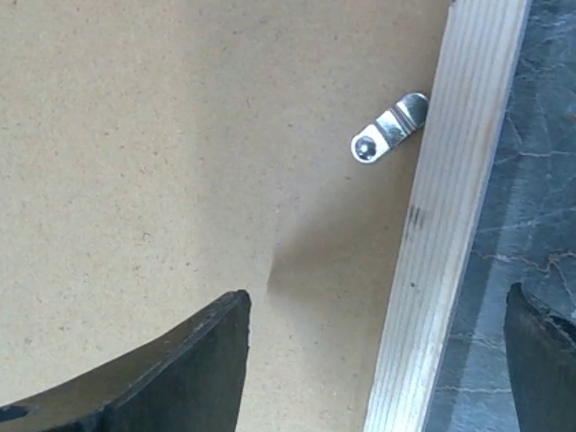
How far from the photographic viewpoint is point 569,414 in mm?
90

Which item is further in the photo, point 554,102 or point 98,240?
point 98,240

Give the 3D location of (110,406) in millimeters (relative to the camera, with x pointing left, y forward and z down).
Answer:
(23, 81, 25)

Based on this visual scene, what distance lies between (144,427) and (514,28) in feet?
0.322

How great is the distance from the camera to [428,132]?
12.8 cm

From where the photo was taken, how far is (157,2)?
6.18 inches

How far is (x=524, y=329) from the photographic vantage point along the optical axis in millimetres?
120

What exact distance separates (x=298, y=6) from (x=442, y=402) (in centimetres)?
11.5

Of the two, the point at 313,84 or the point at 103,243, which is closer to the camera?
the point at 313,84

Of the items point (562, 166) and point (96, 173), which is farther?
point (96, 173)

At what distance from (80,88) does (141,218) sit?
0.039 m

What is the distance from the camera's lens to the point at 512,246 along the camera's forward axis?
146 mm

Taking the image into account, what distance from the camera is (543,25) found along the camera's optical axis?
130 mm

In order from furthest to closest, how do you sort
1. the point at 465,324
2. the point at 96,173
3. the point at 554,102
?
the point at 96,173, the point at 465,324, the point at 554,102

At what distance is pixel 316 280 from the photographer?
0.529 ft

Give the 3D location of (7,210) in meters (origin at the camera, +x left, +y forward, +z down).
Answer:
(0.084, 0.195, -0.001)

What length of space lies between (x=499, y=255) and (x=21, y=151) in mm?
140

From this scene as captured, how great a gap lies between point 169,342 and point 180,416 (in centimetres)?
1.5

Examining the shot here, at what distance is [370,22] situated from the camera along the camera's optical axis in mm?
137

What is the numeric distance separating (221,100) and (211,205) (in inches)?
1.12

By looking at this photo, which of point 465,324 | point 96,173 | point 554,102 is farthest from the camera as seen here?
point 96,173

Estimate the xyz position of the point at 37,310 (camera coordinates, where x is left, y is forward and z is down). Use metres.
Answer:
(0.079, 0.203, 0.031)

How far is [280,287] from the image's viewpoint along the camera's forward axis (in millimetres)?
166
